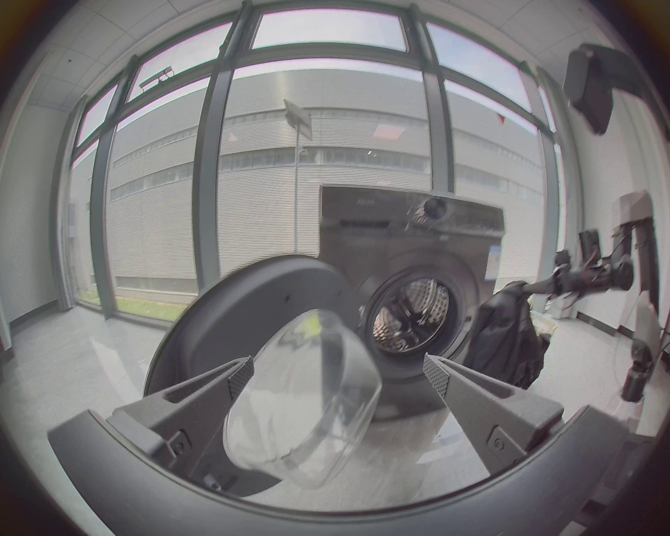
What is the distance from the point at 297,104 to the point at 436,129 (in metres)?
0.92

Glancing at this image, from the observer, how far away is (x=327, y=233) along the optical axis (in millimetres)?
430

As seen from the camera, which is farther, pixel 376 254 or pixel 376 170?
pixel 376 170

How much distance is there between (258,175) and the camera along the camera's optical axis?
0.99 meters

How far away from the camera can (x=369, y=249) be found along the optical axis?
1.439 feet

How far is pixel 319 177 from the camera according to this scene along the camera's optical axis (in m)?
1.01

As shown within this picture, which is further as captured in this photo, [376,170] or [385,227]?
[376,170]

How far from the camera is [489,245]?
448mm

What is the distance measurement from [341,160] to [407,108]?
2.095 ft

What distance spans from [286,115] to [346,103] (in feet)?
1.29

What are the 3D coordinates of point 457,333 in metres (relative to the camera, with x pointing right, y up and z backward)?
(0.410, -0.218, -0.514)

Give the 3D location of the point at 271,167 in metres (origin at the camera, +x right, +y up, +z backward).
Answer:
(-0.382, 0.614, -0.988)

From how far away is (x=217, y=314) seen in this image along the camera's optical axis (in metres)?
0.14

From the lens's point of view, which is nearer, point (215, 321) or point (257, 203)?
point (215, 321)

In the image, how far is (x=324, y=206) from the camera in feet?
1.34

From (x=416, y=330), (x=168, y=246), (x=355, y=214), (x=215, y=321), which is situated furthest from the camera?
(x=168, y=246)

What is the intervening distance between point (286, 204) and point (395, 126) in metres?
0.88

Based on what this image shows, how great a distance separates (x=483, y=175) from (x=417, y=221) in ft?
3.88

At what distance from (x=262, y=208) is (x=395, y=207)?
34.36 inches

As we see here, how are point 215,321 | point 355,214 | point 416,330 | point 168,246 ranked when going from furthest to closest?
point 168,246, point 416,330, point 355,214, point 215,321

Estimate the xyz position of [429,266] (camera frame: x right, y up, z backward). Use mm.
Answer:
(260, 5, -464)

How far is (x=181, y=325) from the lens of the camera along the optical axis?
4.94 inches

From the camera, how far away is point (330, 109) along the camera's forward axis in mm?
929
